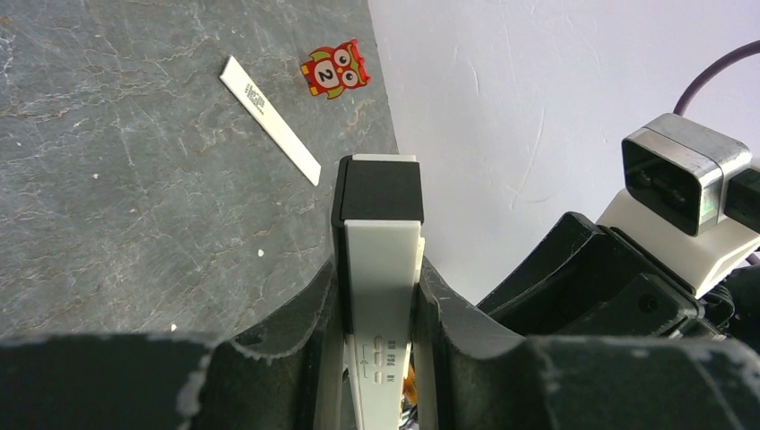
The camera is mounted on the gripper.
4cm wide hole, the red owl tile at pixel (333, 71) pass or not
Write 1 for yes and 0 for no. 0
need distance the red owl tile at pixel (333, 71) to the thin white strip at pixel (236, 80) 140mm.
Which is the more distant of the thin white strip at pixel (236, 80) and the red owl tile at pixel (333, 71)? The red owl tile.
